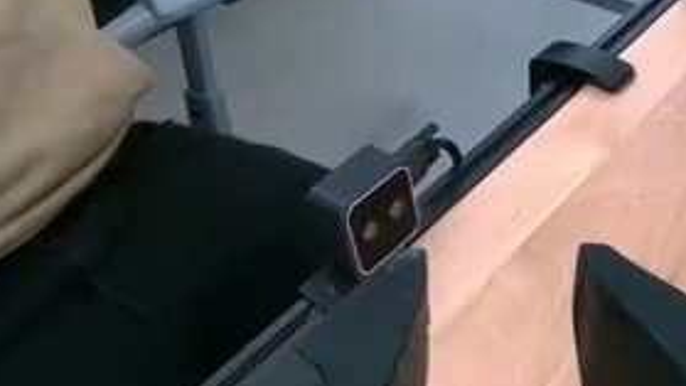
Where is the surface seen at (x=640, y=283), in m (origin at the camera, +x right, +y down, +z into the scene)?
(0.035, 0.011, 0.091)

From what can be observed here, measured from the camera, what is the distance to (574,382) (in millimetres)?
337

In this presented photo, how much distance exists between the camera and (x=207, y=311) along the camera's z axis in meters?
0.635

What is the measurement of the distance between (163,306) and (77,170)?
15.0 cm

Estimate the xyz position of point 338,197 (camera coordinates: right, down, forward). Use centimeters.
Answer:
(-0.1, 0.2, 36.6)

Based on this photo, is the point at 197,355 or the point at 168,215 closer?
the point at 197,355

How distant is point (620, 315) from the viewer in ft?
0.277

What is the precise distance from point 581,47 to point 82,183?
42.9 cm

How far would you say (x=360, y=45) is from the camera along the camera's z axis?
2162 millimetres

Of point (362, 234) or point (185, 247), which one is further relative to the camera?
point (185, 247)

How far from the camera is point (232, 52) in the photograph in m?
2.232

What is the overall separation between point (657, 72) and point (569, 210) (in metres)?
0.139

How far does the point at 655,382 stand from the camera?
7.7cm

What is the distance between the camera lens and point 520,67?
1971mm

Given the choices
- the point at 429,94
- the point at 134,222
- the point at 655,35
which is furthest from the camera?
the point at 429,94

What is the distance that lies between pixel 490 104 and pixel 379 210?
1564 millimetres

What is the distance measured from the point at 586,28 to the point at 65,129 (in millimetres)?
1681

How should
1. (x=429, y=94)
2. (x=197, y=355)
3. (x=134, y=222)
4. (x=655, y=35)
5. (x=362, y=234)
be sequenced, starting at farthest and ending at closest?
1. (x=429, y=94)
2. (x=134, y=222)
3. (x=197, y=355)
4. (x=655, y=35)
5. (x=362, y=234)

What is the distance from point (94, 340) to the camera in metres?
0.603

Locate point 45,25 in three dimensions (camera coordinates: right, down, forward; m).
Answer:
(-0.237, -0.135, 0.660)

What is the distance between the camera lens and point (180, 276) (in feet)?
2.126

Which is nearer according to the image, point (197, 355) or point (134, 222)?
point (197, 355)

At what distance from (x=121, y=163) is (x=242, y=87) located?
54.12 inches
